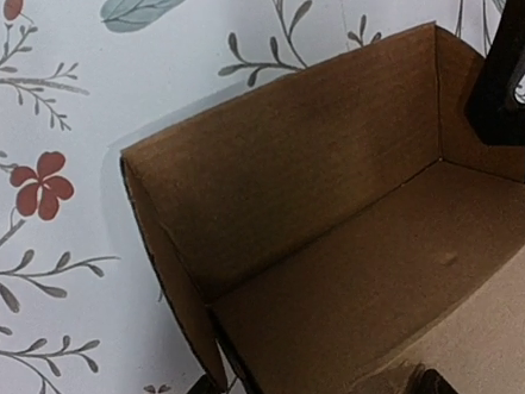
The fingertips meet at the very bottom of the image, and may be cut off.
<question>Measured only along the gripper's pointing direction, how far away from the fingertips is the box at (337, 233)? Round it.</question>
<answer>5 centimetres ahead.</answer>
